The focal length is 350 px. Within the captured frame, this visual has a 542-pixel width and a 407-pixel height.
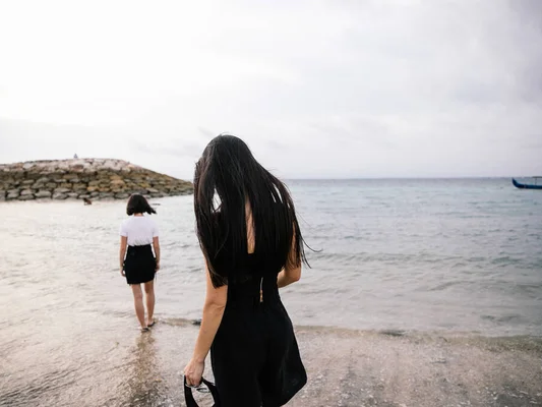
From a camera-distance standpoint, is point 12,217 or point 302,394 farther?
point 12,217

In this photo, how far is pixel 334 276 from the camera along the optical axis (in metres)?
9.30

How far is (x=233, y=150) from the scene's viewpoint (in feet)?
6.43

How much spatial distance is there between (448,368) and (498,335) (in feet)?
6.64

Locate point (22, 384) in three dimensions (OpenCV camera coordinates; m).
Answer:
(-2.78, 2.02, 3.90)

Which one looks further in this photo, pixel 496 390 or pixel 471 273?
pixel 471 273

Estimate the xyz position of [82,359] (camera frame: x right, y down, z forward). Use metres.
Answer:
(-2.43, 2.02, 4.50)

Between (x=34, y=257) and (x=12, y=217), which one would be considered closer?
(x=34, y=257)

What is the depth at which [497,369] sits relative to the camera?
4.18m

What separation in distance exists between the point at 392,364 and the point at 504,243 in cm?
1219

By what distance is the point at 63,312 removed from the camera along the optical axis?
625 centimetres

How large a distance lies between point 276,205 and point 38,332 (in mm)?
5305

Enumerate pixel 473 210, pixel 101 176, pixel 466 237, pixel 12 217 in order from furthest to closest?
pixel 101 176 > pixel 473 210 > pixel 12 217 > pixel 466 237

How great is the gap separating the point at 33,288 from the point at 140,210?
4.40 metres

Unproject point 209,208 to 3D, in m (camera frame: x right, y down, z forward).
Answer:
(-0.32, 0.02, 1.83)

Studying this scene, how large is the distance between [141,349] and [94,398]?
1.18 m

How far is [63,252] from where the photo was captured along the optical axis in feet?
37.8

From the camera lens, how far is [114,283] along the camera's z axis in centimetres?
835

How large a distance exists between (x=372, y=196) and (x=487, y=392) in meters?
48.2

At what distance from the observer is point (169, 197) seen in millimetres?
39913

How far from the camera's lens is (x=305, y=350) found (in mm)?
4762

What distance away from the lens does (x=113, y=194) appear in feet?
113

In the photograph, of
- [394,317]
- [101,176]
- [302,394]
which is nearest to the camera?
[302,394]
